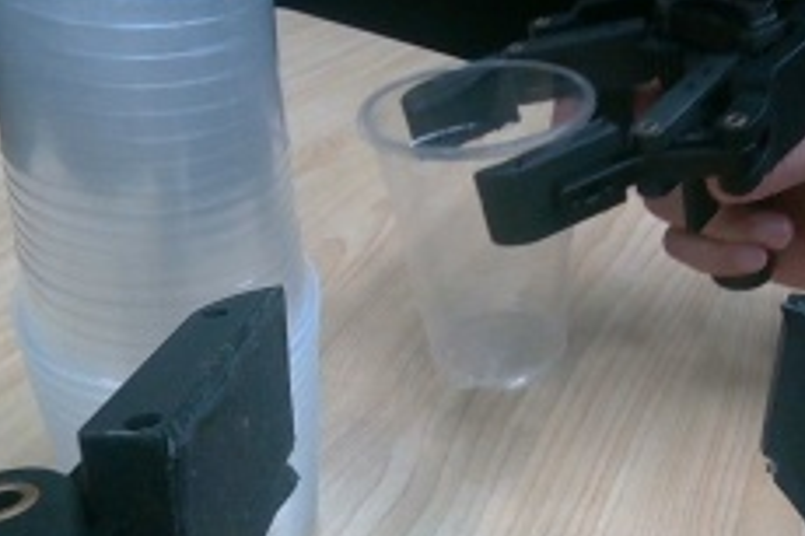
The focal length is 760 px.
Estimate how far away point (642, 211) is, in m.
0.439
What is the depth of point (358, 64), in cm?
56.2
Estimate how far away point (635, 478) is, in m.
0.279
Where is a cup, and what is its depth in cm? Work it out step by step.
Pixel: (491, 289)
Opposite edges: (476, 64), (476, 387)
Size in pixels = 387 - 64 = 323 px
True size ≈ 10.9 cm
Distance from the camera = focal length * true size / size in pixels = 760 * 10.9 / 323 = 25.6 cm
